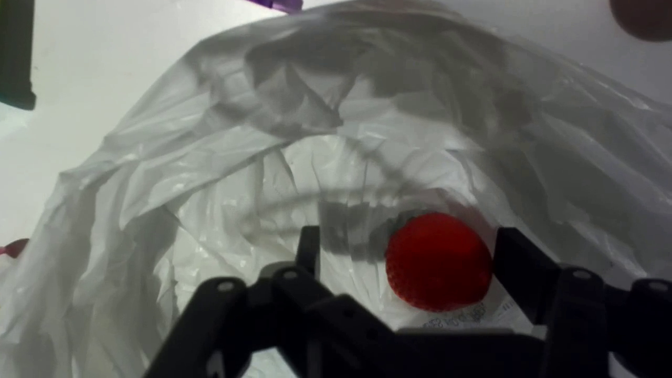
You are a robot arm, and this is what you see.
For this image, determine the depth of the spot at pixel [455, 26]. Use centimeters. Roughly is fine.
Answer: 15
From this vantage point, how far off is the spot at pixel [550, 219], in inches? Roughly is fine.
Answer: 7
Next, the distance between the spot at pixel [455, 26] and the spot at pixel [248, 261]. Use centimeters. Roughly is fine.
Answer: 15
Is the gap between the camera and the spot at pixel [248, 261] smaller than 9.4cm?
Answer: No.
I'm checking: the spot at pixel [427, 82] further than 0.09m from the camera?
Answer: Yes.
